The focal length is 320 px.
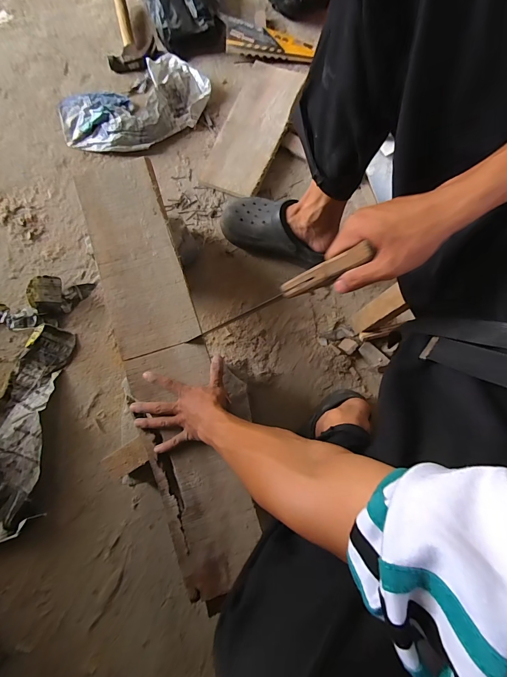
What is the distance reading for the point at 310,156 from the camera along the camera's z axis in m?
0.530

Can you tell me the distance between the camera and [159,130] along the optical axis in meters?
0.769

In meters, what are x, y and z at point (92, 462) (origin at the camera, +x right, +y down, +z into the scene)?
(-0.338, 0.261, 0.680)

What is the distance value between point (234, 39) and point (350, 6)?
63.2 cm

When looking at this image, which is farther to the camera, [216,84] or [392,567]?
[216,84]

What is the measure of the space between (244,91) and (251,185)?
0.267 meters

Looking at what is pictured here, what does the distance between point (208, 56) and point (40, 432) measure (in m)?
0.966

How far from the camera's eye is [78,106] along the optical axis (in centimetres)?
79.1

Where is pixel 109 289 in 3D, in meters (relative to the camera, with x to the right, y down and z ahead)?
(-0.256, -0.087, 0.577)

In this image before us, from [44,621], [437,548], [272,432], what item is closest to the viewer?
[437,548]

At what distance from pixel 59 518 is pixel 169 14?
3.775 feet

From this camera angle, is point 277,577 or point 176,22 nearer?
point 277,577

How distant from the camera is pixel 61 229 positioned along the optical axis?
75.5 cm

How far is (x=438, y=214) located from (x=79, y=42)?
3.499 ft

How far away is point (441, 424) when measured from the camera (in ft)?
1.072

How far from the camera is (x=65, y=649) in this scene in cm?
62.9

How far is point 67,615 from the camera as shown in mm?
636

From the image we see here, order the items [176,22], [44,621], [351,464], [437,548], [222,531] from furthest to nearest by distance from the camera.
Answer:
[176,22] → [44,621] → [222,531] → [351,464] → [437,548]

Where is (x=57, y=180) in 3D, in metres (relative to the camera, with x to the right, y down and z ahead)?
(-0.468, -0.378, 0.777)

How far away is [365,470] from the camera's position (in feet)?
0.742

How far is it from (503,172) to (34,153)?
37.63 inches

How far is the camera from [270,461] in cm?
28.6

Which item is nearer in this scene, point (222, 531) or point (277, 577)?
point (277, 577)
